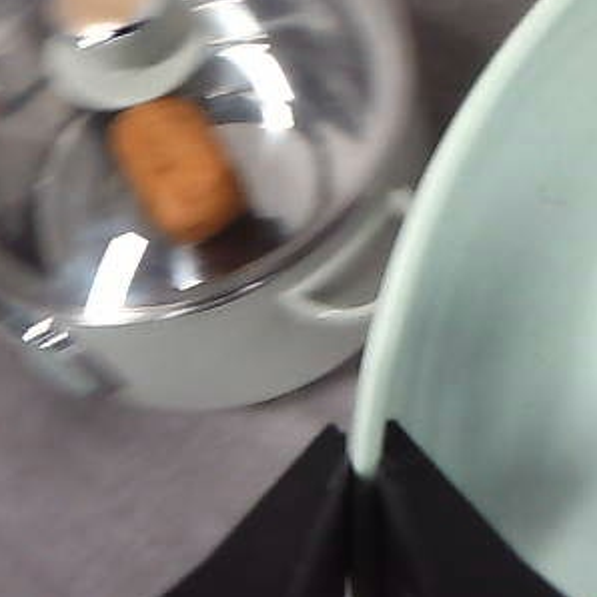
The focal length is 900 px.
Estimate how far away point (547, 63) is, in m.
0.13
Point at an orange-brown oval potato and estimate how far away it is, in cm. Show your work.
Position in the image: (167, 149)
Endpoints: (135, 192), (222, 142)
Size in the image = √((222 − 135)² + (192 − 142)²) = 100 px
True size ≈ 4.9 cm
Distance from the camera = focal length × true size / size in the image = 900 × 4.9 / 100 = 44.1 cm
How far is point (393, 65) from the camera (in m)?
0.41
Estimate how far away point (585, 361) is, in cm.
15.8
